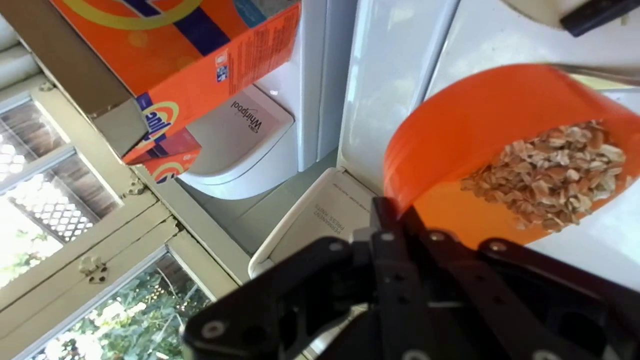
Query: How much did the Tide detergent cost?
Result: I can't tell the price from the photo.
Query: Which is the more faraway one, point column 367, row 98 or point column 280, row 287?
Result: My answer is point column 367, row 98.
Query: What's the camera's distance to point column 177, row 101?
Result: The camera is 342 millimeters from point column 177, row 101.
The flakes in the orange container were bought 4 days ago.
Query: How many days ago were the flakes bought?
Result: 4 days ago
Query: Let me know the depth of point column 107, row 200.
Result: Its depth is about 880 millimeters.
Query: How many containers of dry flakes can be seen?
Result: Just one
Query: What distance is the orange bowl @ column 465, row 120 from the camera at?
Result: Around 135 millimeters.
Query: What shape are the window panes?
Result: Rectangular
